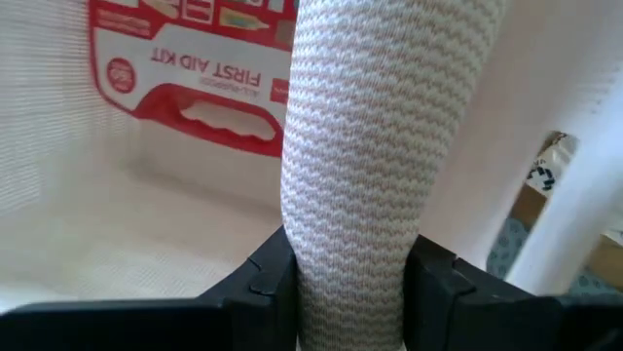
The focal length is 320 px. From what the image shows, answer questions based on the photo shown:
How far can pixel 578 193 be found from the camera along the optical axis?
11.9cm

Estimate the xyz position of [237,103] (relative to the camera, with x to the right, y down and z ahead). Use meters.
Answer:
(-0.066, -0.059, 0.259)

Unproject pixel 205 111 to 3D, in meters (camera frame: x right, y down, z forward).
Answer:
(-0.101, -0.058, 0.285)

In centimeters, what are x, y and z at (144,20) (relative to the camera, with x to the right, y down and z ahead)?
(-13.9, -12.4, 25.0)

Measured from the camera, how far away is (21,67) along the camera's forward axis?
0.792ft

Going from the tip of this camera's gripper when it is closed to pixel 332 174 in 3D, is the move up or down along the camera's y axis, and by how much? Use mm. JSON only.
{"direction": "up", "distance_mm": 19}

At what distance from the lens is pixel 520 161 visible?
160 millimetres

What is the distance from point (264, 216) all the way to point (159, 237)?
11.1cm

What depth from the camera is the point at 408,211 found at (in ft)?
0.245

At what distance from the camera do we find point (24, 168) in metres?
0.264

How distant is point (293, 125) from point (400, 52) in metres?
0.030

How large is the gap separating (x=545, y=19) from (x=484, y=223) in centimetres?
11.3

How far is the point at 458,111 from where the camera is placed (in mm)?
74

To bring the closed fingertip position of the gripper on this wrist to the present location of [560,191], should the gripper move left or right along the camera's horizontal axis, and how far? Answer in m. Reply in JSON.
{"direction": "right", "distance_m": 0.088}

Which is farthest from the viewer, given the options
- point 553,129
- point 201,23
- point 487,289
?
point 201,23

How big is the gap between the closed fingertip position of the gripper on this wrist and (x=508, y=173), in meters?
0.111

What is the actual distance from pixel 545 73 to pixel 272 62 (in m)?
0.174

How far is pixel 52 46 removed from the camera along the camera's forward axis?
25.6 cm

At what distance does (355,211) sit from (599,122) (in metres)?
0.111

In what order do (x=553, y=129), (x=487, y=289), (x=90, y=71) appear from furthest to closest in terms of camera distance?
(x=90, y=71) → (x=553, y=129) → (x=487, y=289)

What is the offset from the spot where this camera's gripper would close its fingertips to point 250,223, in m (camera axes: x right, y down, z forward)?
(-0.084, 0.034, 0.237)

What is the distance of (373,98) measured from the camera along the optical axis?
0.221 feet

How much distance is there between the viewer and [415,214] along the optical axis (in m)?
0.076

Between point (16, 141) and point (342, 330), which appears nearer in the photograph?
point (342, 330)

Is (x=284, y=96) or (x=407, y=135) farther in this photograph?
(x=284, y=96)

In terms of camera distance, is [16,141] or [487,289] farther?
[16,141]

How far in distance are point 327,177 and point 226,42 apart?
0.211 meters
